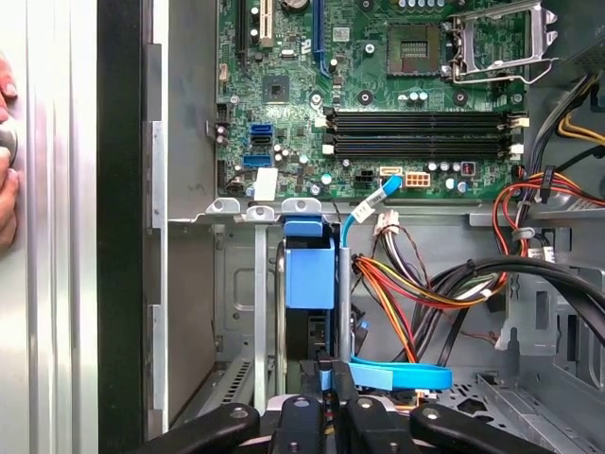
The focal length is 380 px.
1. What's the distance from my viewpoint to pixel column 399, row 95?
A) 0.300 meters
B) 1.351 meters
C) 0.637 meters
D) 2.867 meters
A
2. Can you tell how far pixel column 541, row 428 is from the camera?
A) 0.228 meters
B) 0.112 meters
A
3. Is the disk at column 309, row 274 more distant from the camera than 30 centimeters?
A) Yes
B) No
B
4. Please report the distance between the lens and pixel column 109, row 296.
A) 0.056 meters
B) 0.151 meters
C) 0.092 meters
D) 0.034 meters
B
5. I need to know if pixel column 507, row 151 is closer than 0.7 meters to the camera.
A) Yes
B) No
A
